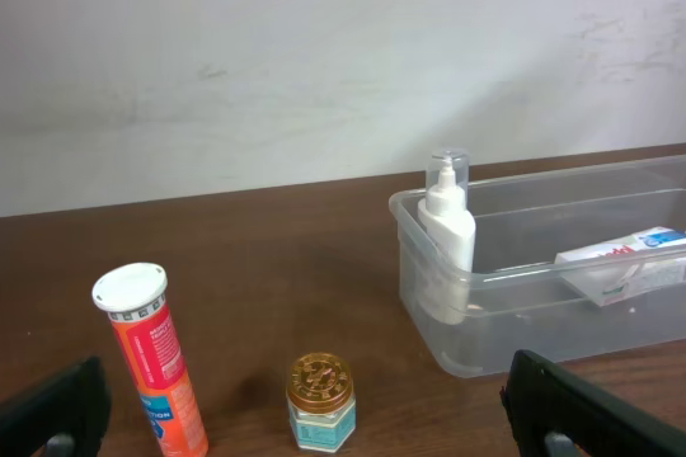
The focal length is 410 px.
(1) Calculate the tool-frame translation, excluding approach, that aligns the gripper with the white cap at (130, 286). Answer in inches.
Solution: left: 3.4 and down: 1.5
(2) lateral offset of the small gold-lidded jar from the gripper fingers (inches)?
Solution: right: 0.2
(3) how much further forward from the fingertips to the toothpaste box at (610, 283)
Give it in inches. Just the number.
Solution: 5.7
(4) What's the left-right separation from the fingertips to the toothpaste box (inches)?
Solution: right: 7.4
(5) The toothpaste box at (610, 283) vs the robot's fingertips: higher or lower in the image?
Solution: higher
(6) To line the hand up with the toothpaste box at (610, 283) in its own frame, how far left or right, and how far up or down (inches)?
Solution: right: 7.4 and down: 2.8
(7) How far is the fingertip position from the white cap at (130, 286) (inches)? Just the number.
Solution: 5.2
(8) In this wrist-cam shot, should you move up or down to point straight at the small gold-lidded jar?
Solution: down
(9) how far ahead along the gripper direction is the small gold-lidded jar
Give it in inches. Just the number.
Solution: 4.3
